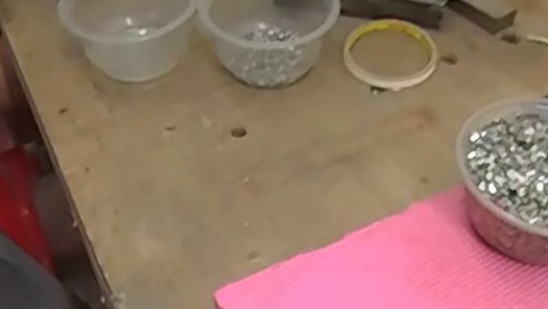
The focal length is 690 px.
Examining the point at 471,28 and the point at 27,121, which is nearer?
the point at 471,28

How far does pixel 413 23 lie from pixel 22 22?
0.369 metres

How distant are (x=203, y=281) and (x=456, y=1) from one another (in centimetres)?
37.5

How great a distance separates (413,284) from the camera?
0.448m

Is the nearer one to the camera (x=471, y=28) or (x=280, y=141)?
(x=280, y=141)

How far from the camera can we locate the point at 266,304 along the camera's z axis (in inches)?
17.19

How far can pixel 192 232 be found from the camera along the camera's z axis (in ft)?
1.615

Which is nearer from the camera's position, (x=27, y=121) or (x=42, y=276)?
(x=42, y=276)

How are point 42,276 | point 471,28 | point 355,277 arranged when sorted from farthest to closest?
point 42,276 > point 471,28 > point 355,277

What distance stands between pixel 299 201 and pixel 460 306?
13.3 centimetres

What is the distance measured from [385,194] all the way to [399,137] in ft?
0.208

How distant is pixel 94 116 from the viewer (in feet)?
1.878

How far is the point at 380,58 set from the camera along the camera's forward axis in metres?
0.615

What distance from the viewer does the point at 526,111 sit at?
47.6cm

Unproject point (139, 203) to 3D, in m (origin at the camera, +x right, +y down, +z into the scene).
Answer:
(-0.099, 0.036, 0.511)

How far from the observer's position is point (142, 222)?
49.8 cm

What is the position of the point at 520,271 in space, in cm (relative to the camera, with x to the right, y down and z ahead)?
(16.0, 7.6, 45.4)

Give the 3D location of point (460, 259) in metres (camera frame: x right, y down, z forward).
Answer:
(0.123, 0.069, 0.461)

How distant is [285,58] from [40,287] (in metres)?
0.529

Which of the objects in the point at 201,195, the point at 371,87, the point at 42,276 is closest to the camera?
the point at 201,195

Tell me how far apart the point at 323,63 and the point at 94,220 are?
0.241 metres

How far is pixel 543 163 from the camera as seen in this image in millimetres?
462

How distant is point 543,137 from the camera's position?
0.471 meters
